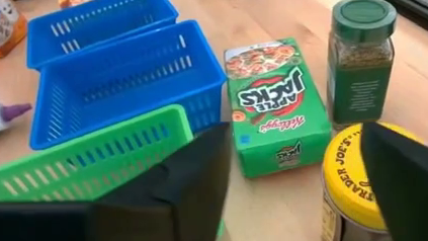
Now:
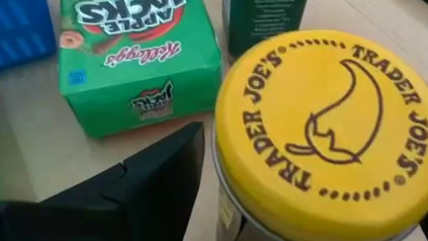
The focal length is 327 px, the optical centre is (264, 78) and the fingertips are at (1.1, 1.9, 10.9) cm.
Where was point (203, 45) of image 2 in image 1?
[318, 117]
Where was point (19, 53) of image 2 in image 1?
[202, 123]
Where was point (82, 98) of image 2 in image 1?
[248, 152]
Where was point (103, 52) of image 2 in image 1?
[257, 123]
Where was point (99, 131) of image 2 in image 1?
[253, 173]
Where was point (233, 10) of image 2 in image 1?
[336, 95]
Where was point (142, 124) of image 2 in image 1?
[280, 169]
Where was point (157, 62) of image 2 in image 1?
[290, 129]
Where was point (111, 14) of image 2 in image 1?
[259, 99]
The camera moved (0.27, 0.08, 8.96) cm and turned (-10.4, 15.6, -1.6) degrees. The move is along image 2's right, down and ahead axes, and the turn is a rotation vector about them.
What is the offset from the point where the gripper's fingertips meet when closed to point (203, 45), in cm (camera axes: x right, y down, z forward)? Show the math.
Same point in image 1: (318, 117)
Lens distortion: small
Without the rotation = (318, 117) rotated by (10.4, -15.6, 1.6) degrees = (228, 57)
Shift in x = 228 − 203 = 25 px
Pixels from centre = 228 − 264 = -36 px
Depth = (focal length × move right − pixels from centre × move ahead) / shift = (327 × 0.27 − (-36) × 8.96) / 25 = (88.29 − (-322.56)) / 25 = 410.85 / 25 = 16.4 cm
Right of the camera = (x − centre x) × depth / focal length = (203 − 264) × 16.4 / 327 = -3.1 cm
Down from the camera = (y − centre y) × depth / focal length = (45 − 78) × 16.4 / 327 = -1.7 cm
From the fingertips = (right, down, depth) − fingertips = (-3.1, -1.7, 16.4) − (1.1, 1.9, 10.9) = (-4.2, -3.6, 5.5) cm
Would closing now pinch that exact spot? no
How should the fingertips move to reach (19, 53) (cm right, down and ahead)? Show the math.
Same point in image 1: (202, 123)
Lens distortion: small
Without the rotation = (202, 123) rotated by (10.4, -15.6, 1.6) degrees = (102, 61)
Shift in x = 102 − 19 = 83 px
Pixels from centre = 102 − 264 = -162 px
Depth = (focal length × move right − pixels from centre × move ahead) / shift = (327 × 0.27 − (-162) × 8.96) / 83 = (88.29 − (-1451.52)) / 83 = 1539.81 / 83 = 18.6 cm
Right of the camera ≈ -14.1 cm
Down from the camera ≈ -1.5 cm
From the fingertips = (right, down, depth) − fingertips = (-14.1, -1.5, 18.6) − (1.1, 1.9, 10.9) = (-15.2, -3.4, 7.7) cm
Would closing now pinch that exact spot? no
